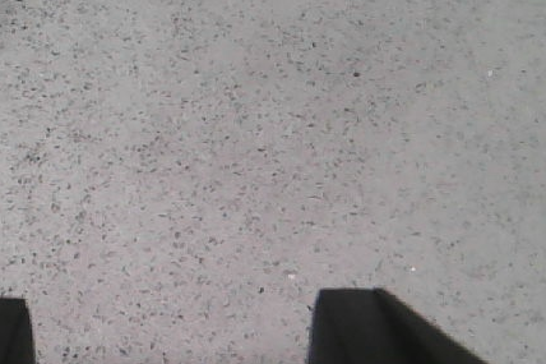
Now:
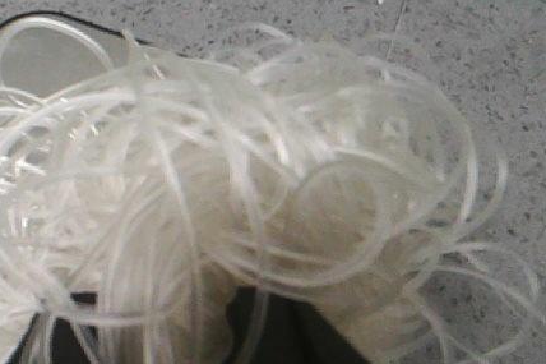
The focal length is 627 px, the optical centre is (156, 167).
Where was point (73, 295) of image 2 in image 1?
out of view
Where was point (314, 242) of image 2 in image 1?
out of view
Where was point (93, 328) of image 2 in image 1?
out of view
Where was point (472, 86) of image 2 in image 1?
out of view
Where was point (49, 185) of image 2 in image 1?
out of view
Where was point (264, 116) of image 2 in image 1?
out of view
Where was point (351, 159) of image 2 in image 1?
out of view
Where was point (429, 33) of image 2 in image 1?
out of view
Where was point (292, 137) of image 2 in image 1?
out of view
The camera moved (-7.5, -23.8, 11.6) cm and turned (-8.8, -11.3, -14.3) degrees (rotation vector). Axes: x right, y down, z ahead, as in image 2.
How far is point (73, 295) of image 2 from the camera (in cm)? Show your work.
In image 1: out of view, so can't triangulate
Depth by eye: about 11.4 cm
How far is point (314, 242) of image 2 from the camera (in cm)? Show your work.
In image 1: out of view, so can't triangulate
Depth by eye: about 12.1 cm
